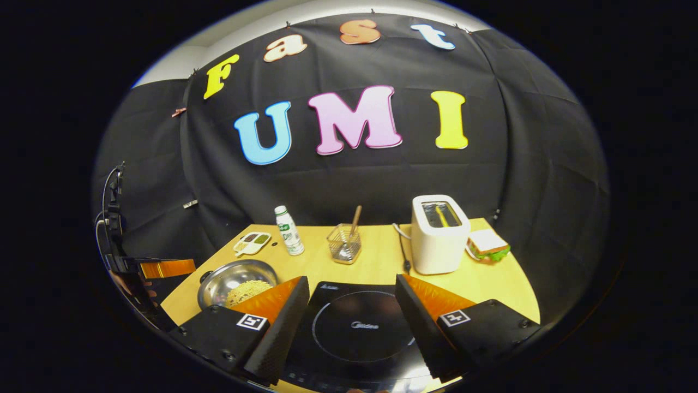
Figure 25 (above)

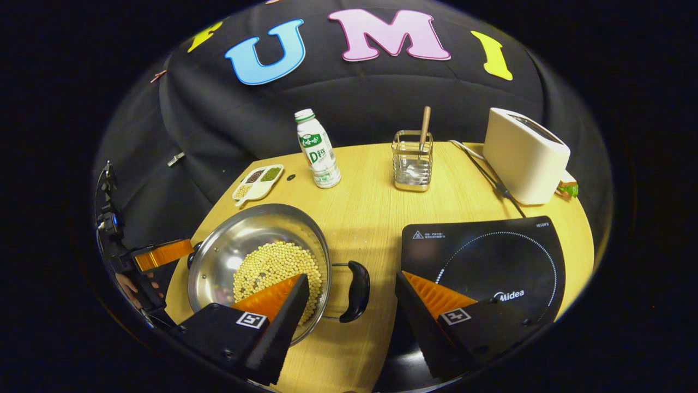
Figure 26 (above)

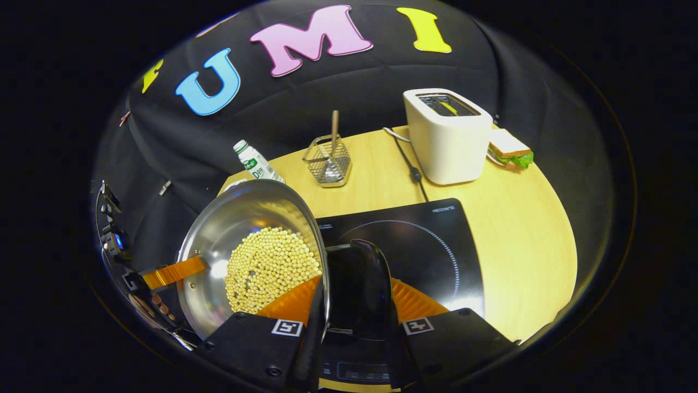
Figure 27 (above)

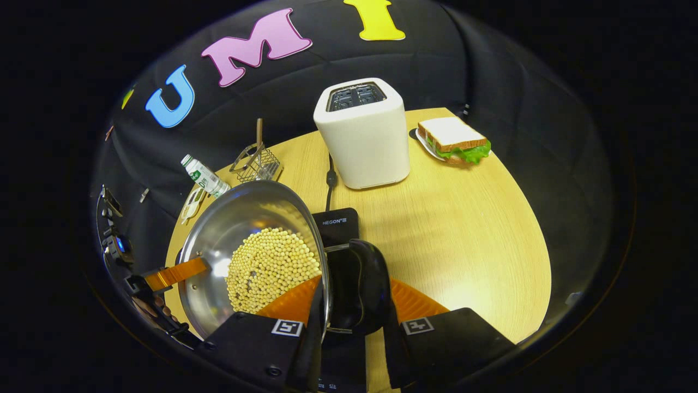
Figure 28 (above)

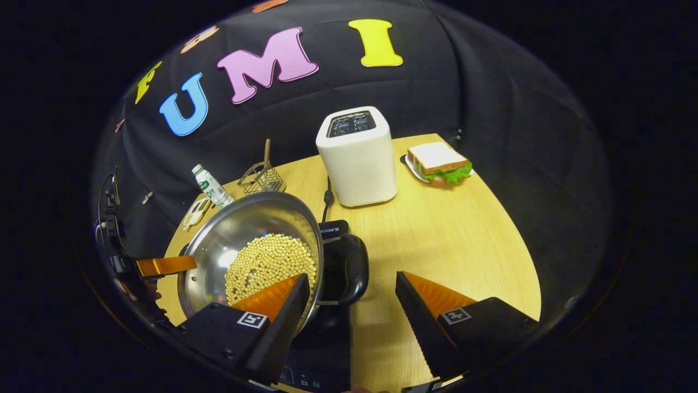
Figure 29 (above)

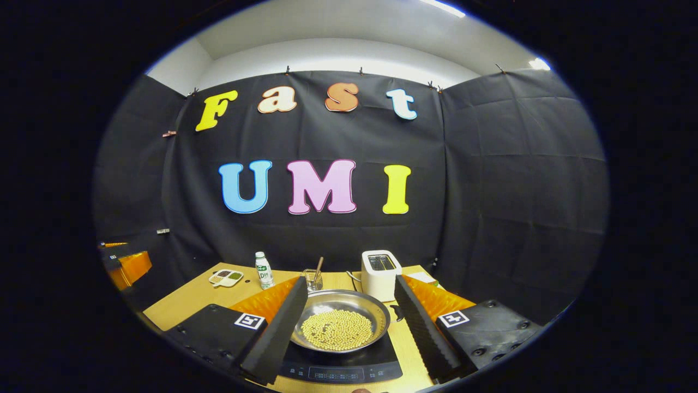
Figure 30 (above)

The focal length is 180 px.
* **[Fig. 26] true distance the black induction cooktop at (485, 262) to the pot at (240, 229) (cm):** 40.6
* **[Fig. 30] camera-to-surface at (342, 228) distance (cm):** 96.1
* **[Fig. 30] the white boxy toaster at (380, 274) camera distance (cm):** 53.4
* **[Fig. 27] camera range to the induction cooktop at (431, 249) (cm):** 21.4
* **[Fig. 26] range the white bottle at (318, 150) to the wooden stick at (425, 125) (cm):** 23.8
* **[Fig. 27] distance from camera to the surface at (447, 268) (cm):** 19.0
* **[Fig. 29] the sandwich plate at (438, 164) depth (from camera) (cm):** 30.4
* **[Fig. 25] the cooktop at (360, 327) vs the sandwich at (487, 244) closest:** cooktop
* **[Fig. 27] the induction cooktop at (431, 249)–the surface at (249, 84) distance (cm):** 77.1
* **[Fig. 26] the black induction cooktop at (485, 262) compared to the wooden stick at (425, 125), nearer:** black induction cooktop
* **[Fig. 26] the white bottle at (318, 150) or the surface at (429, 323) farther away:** white bottle at (318, 150)
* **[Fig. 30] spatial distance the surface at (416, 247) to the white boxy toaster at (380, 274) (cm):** 61.8
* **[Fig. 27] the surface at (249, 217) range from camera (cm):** 23.9
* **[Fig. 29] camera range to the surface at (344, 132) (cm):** 28.9
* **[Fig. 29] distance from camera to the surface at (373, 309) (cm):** 20.2
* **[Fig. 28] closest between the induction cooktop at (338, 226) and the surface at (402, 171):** induction cooktop at (338, 226)
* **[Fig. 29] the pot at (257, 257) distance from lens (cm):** 24.9
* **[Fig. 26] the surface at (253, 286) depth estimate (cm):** 23.3
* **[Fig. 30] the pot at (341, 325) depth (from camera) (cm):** 37.5
